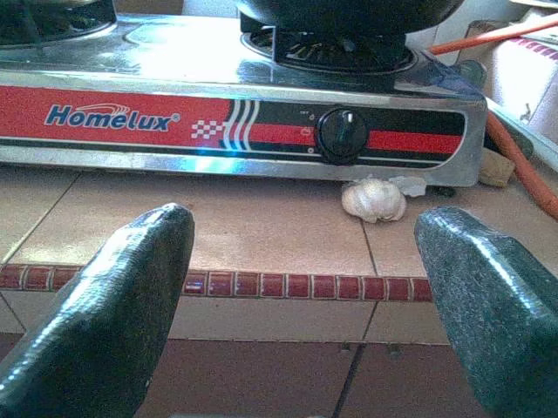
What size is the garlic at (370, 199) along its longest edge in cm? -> 6 cm
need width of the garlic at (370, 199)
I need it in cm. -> 4 cm
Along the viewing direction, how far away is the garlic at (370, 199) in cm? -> 30 cm
